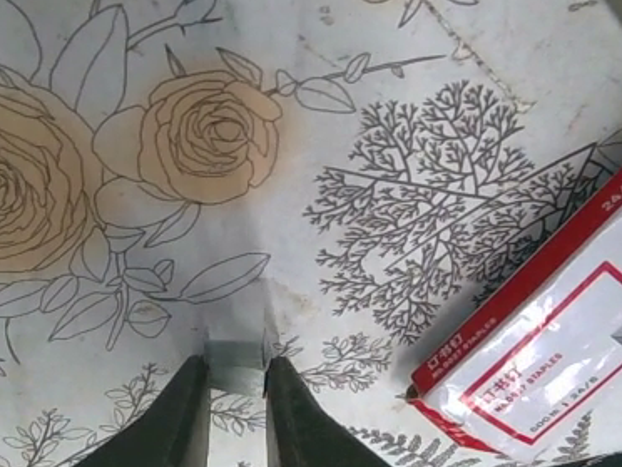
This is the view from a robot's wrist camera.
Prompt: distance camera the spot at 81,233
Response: The spot at 81,233 sits about 4.9 inches away.

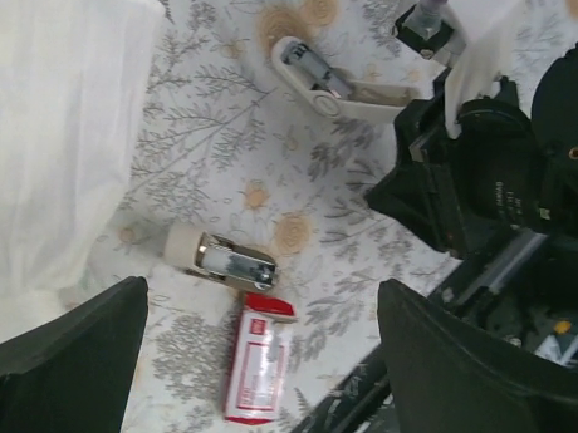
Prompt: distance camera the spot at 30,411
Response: The spot at 30,411 sits about 3.0 inches away.

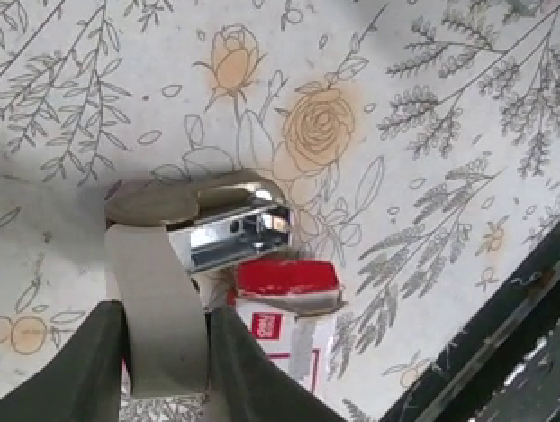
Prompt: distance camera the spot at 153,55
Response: The spot at 153,55 sits about 8.0 inches away.

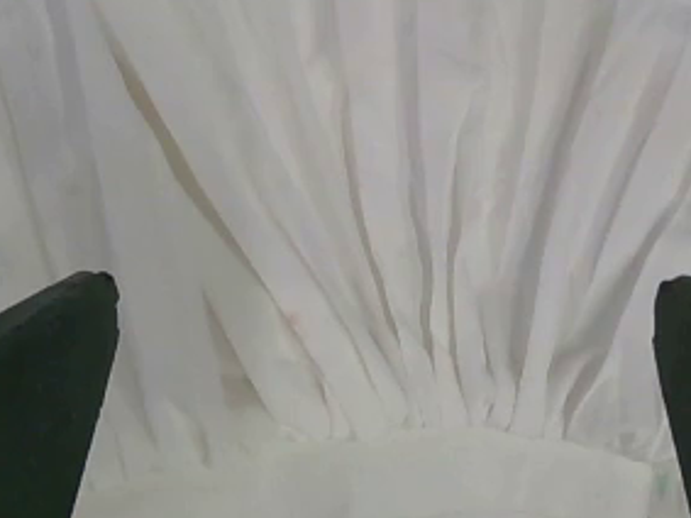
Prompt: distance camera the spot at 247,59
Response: The spot at 247,59 sits about 12.5 inches away.

